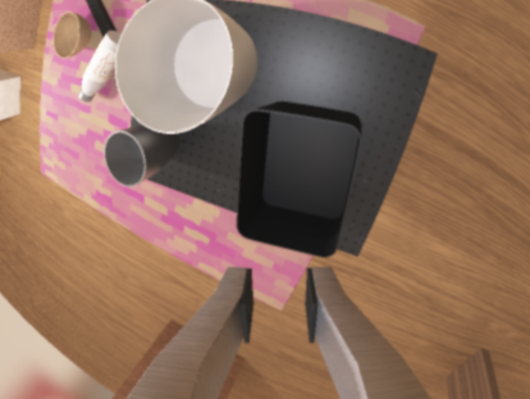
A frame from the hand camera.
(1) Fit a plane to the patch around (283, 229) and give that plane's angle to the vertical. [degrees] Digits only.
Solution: 0
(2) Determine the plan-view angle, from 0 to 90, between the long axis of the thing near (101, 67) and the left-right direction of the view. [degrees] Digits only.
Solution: 43
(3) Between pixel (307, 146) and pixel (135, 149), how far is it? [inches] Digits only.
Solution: 11
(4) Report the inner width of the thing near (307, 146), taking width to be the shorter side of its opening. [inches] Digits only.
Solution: 5
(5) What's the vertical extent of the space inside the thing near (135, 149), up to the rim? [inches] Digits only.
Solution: 4
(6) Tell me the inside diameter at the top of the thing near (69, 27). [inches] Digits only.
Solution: 3
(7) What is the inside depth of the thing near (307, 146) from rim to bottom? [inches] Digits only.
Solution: 4
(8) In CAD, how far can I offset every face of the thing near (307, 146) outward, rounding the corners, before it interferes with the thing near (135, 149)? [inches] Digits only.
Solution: 5
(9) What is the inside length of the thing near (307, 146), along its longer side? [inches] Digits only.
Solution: 6
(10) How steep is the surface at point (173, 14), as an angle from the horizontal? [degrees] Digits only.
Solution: 82
